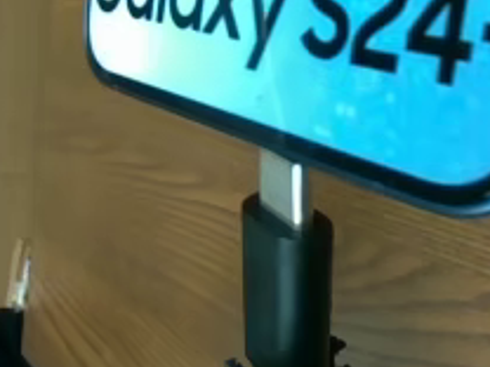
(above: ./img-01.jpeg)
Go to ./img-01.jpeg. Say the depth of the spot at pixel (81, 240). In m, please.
0.758
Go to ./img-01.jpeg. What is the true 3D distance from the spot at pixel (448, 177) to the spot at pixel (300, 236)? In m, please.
0.029
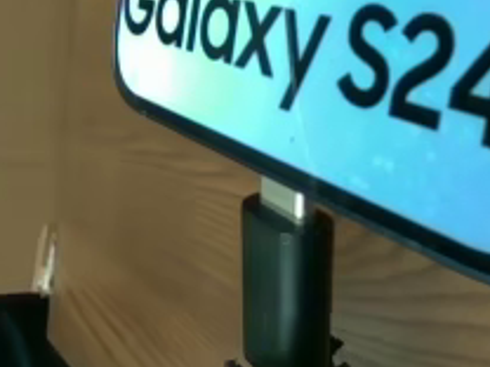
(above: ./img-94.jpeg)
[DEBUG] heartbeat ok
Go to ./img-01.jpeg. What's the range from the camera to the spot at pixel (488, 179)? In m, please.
0.056
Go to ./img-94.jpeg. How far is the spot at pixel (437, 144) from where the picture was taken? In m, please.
0.062
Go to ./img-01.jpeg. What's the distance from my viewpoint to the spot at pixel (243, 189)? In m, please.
0.514
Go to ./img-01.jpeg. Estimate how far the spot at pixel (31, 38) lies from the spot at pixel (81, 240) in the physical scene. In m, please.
0.246
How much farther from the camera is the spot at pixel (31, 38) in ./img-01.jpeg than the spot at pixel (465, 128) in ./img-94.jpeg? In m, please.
0.791
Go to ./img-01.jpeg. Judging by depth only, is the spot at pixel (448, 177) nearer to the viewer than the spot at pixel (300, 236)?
yes
